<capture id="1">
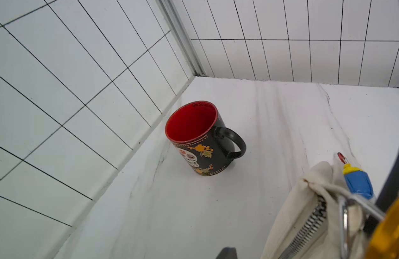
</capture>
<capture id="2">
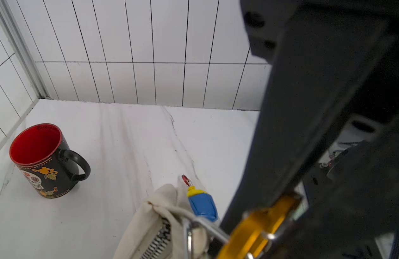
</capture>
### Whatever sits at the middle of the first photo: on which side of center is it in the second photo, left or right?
left

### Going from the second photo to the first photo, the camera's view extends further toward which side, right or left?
left

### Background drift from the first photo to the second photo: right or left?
left

